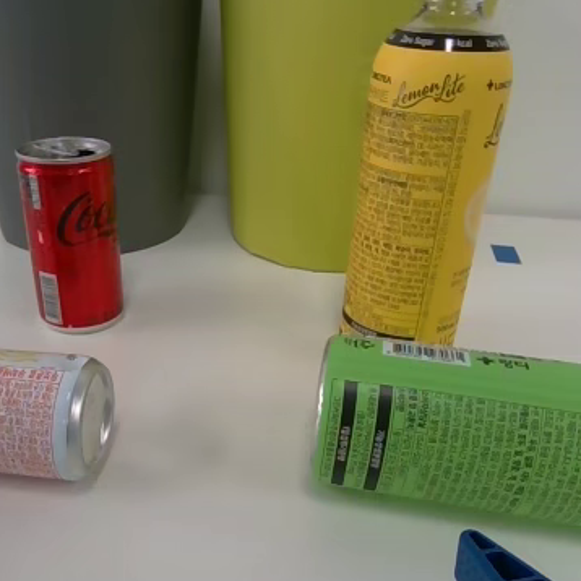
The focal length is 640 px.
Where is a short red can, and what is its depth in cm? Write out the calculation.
Location: (72, 236)
Opposite edges: (62, 139), (80, 329)
Size in the image = sqrt((80 - 62)^2 + (329 - 139)^2) = 191 px
Actual size ≈ 11.0 cm
Distance = focal length * actual size / size in the image = 640 * 11.0 / 191 = 36.9 cm
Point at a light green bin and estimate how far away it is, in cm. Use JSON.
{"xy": [315, 60], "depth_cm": 38.3}
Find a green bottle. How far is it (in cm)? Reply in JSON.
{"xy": [471, 427], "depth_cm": 23.1}
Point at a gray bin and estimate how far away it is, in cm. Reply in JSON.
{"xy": [62, 60], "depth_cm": 40.3}
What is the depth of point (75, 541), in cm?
24.8
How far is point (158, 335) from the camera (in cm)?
38.7
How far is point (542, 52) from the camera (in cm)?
51.9
